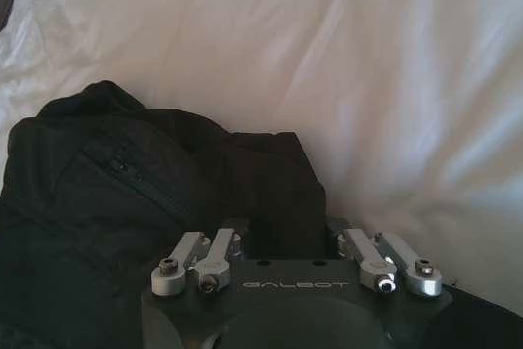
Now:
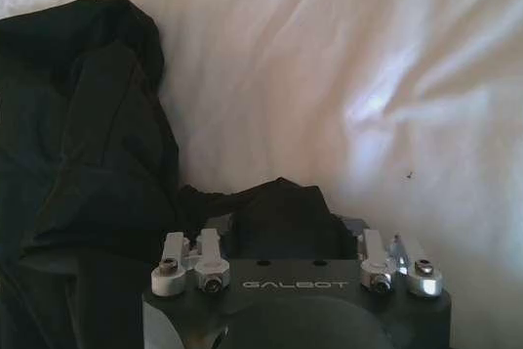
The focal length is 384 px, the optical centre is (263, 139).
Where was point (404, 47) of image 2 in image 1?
[419, 128]
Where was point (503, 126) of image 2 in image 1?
out of view
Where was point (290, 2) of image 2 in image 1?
[283, 80]
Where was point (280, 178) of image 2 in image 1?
hidden
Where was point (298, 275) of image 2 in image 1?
on the gripper
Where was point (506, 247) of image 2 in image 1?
out of view
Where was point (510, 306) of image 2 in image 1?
out of view
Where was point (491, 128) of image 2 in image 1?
out of view
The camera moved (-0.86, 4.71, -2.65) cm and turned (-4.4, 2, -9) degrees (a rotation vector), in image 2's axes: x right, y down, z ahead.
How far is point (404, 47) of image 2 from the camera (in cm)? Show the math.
Same point in image 1: (419, 128)
Lens distortion: small
Corrected for the turn = (419, 128) rotated by (4.4, -2, 9) degrees = (406, 122)
Disparity in y = 122 - 47 = 75 px
Pixels from centre = 122 - 139 = -17 px
Depth = (focal length * move down - pixels from centre * move ahead) / disparity = (384 * 4.71 - (-17) * (-2.65)) / 75 = (1808.64 - 45.05) / 75 = 1763.59 / 75 = 23.5 cm
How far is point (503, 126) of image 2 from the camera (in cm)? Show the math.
Same point in image 1: out of view, so can't triangulate
Estimated depth ~ 18.7 cm
